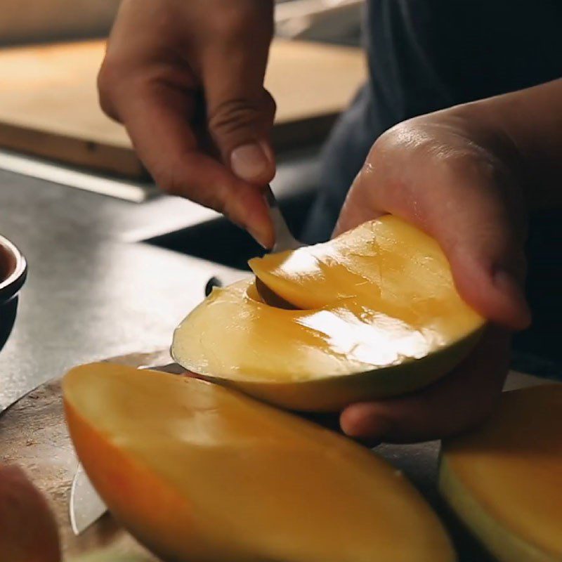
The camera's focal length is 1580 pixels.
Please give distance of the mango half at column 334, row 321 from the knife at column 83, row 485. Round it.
0.11 m

